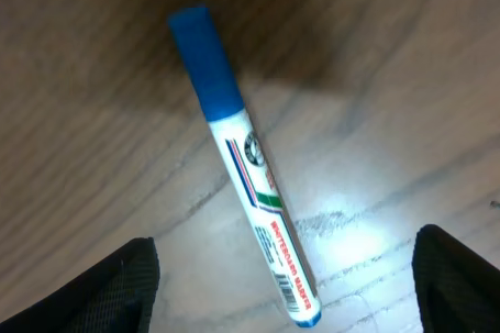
From the wrist camera view, is the white marker near (x=196, y=36) on the gripper's left side? (yes/no) -> yes
Up or down, in the image from the gripper's camera, to point the fingers at the white marker near (x=196, y=36)? -> up
Going 10 centimeters along the direction the fingers point: short of the white marker near (x=196, y=36) still? (yes/no) -> no
